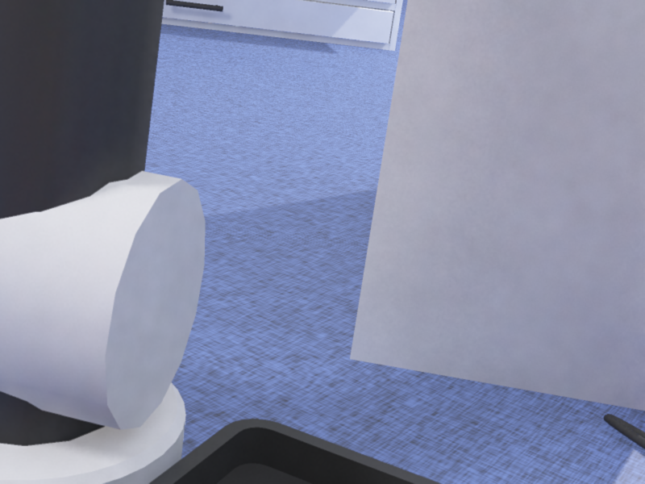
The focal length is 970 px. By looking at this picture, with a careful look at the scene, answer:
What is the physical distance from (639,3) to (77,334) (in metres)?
0.340

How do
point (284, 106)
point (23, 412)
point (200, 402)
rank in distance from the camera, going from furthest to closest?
point (284, 106) → point (200, 402) → point (23, 412)

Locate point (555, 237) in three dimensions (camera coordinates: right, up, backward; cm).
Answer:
(13.2, 0.3, -55.4)

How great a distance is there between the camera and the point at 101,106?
0.362 metres

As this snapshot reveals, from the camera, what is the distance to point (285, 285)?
2.272ft

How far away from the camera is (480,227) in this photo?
557 mm

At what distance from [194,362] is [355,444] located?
11.5 centimetres

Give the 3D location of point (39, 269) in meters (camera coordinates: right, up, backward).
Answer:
(-0.103, -0.010, -0.353)

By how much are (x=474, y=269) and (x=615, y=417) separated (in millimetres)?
116

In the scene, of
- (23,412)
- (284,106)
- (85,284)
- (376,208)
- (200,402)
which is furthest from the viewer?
(284,106)

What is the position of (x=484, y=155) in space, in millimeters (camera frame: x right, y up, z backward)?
(91, 49, -544)

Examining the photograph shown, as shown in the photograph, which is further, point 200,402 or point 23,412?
point 200,402

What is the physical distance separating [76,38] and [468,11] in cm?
24.4

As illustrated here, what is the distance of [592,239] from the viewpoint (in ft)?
1.809

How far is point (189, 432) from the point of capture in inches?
19.07

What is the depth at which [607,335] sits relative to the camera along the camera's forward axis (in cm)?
56.8

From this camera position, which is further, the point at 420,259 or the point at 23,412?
the point at 420,259

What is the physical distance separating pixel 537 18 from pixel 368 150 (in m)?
0.620

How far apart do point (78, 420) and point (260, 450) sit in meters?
0.096

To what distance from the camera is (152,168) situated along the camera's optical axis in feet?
3.068

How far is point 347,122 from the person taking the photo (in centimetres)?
127.5

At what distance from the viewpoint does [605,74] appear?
1.717ft

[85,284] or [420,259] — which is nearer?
[85,284]
